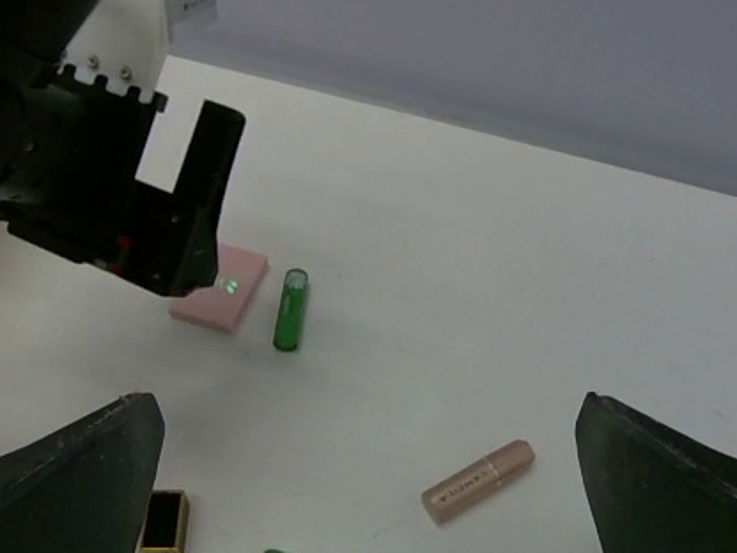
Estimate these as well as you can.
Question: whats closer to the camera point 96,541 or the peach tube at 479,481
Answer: Point 96,541

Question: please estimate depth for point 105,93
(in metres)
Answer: Approximately 0.321 metres

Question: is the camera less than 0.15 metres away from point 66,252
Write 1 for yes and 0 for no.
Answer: 0

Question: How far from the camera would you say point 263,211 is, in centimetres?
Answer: Approximately 60.1 centimetres

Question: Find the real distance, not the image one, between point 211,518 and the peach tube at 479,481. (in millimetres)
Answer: Approximately 171 millimetres

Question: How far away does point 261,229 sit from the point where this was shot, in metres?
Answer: Approximately 0.589 metres

